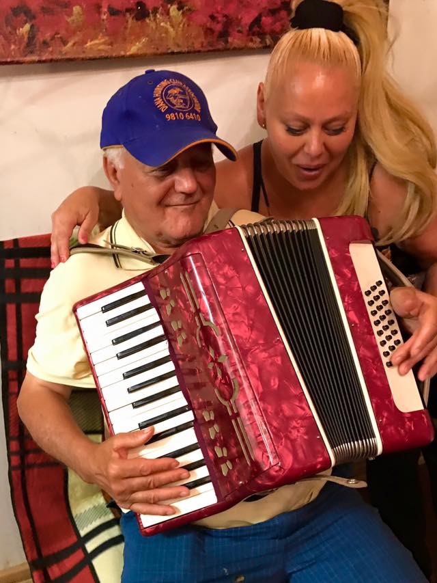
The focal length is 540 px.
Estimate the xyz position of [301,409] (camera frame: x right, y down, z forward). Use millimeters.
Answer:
(132, 187, 854)

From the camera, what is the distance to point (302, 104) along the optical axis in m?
1.15

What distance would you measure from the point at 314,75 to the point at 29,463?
1.07 m

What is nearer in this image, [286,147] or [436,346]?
[436,346]

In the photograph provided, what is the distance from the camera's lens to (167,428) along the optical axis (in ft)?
3.08

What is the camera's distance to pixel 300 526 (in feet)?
3.64

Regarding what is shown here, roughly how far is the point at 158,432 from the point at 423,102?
1324 millimetres

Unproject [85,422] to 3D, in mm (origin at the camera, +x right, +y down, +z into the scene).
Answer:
(-307, 301, 1233)

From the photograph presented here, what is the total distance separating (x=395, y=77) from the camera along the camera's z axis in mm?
1694

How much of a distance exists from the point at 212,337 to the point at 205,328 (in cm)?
2

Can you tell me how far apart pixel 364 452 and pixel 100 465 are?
460mm

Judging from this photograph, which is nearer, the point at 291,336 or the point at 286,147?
the point at 291,336

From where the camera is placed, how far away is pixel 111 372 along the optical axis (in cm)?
97

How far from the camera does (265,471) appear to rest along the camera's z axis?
2.69 feet

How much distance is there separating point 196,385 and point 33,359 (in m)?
0.40

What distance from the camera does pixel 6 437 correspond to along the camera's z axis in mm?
1303

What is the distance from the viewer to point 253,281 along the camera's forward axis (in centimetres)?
88

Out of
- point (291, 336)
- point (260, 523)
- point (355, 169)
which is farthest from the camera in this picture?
point (355, 169)

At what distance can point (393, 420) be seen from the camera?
912 millimetres

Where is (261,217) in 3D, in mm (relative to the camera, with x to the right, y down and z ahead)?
(102, -176, 1268)

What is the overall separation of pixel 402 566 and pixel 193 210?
2.71 ft

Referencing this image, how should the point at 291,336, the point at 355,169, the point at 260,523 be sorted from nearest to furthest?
the point at 291,336, the point at 260,523, the point at 355,169

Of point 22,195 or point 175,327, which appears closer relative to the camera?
point 175,327
